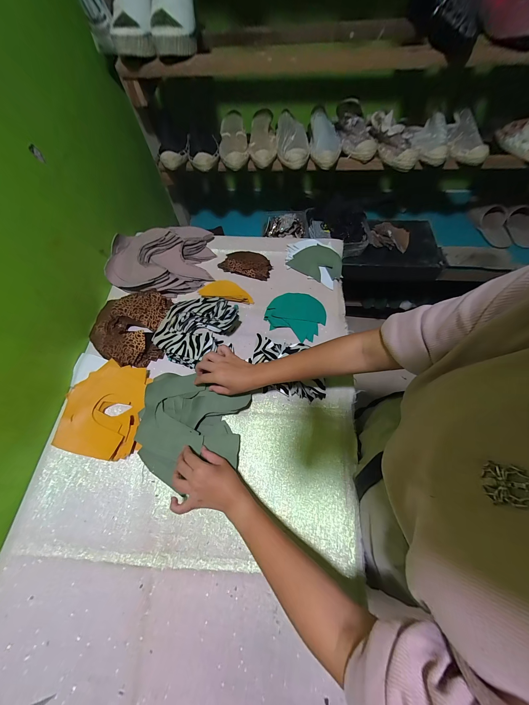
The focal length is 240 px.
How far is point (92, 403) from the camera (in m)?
0.478
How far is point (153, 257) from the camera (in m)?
0.607
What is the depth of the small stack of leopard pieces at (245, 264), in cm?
66.3
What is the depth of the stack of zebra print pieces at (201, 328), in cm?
55.4
